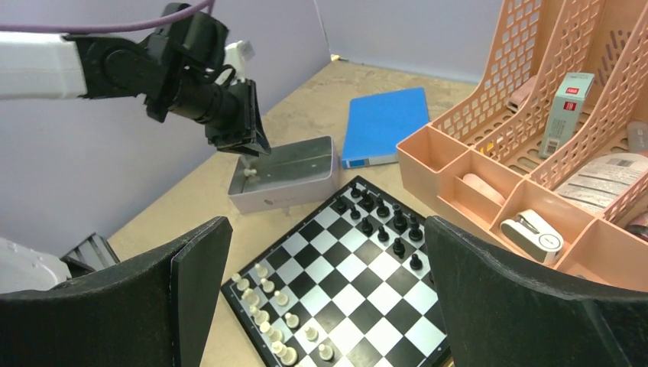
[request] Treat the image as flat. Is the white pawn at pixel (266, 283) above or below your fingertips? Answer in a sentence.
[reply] In the image, the white pawn at pixel (266, 283) is below the fingertips.
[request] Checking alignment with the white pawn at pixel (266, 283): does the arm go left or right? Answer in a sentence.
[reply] To grasp the white pawn at pixel (266, 283), the jaws have to slide left.
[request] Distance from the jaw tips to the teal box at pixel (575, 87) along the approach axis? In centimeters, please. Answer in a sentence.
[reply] The approach-axis offset between the TCP and the teal box at pixel (575, 87) is 28.3 cm.
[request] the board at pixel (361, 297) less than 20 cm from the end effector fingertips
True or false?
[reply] False.
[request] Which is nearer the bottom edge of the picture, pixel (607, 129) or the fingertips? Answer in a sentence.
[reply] The fingertips are closer to the bottom edge than pixel (607, 129).
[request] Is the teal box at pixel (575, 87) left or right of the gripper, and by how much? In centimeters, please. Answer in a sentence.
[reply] The arm's lateral step to align the jaws with the teal box at pixel (575, 87) is 31.6 cm to the right.
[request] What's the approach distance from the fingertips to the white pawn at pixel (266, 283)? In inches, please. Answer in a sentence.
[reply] In the gripper's forward direction, the gap from the tips to the white pawn at pixel (266, 283) measures 4.0 in.
